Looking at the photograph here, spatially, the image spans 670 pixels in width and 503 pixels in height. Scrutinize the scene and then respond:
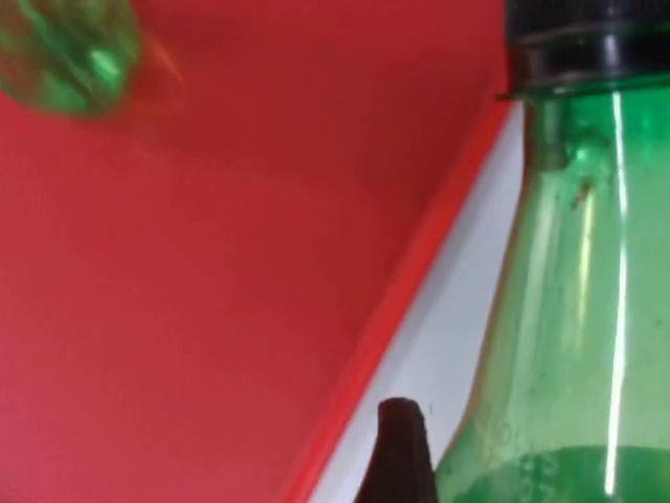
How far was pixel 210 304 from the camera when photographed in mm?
259

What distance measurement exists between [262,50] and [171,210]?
7.5cm

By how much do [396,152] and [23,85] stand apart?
0.152 metres

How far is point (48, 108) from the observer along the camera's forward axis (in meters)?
0.263

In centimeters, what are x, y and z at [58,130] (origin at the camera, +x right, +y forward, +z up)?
(-11.3, 26.5, 5.7)

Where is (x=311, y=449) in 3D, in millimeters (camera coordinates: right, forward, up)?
(-9, 252, -71)

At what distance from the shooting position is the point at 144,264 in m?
0.261

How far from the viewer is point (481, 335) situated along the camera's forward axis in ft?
0.849

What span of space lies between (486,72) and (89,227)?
0.173 metres

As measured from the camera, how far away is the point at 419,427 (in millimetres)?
101

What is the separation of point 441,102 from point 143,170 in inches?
4.90

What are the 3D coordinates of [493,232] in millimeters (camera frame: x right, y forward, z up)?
(65, 262, 15)

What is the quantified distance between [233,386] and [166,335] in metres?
0.034

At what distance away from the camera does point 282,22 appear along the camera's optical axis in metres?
0.263

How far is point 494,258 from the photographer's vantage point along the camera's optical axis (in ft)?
0.856

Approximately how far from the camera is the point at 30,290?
262mm

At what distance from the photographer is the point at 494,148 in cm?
25.3

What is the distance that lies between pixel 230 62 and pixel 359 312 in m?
0.116
